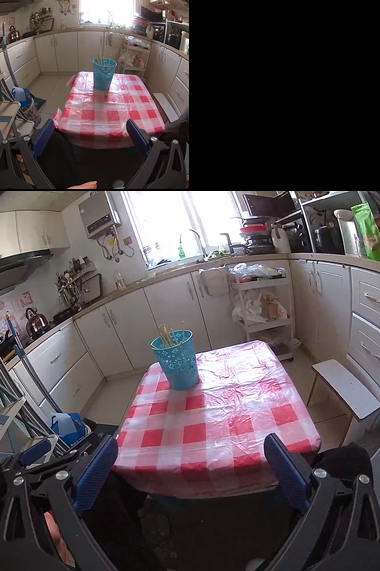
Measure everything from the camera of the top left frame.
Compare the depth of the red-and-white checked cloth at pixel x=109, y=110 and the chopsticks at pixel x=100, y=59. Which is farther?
the chopsticks
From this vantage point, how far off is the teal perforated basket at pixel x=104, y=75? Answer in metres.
around 0.481 metres
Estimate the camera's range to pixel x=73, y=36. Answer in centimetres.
around 109.3 centimetres
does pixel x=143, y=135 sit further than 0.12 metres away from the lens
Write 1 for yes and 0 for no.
0
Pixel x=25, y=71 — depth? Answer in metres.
around 1.012 metres
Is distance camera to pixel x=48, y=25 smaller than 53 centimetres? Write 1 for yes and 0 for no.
0
